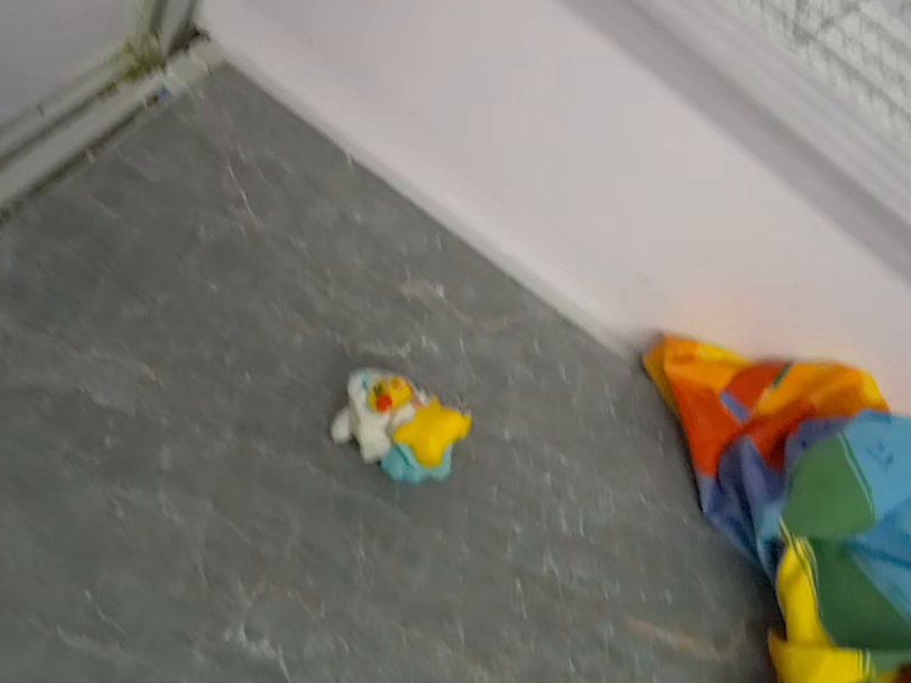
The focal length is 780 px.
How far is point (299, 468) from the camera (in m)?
0.406
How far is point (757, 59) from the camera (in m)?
0.496
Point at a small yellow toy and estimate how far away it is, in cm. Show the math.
Position in the image: (403, 429)
Endpoints: (347, 399), (451, 459)
Size in pixels = √((451 − 347)² + (459 − 399)²) = 120 px
Physical size ≈ 6.1 cm
Distance from the camera = focal length × physical size ÷ size in pixels = 780 × 6.1 ÷ 120 = 39.6 cm
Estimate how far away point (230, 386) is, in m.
0.412
